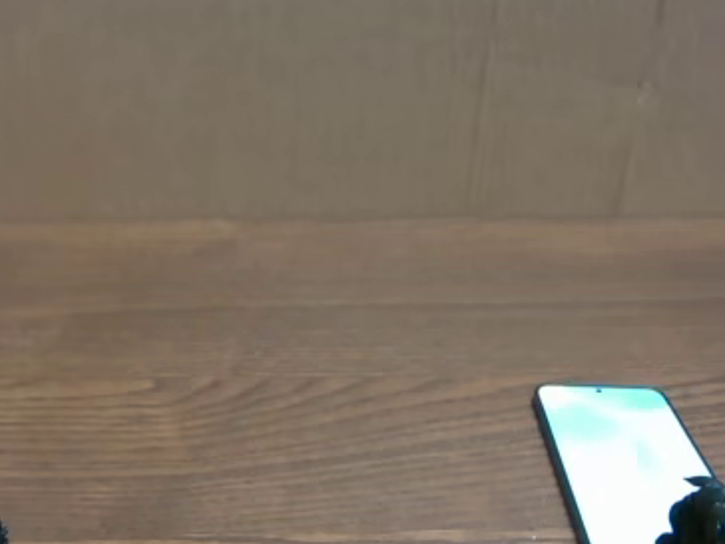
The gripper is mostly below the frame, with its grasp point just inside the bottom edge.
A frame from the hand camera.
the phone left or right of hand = right
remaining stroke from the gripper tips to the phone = 19cm
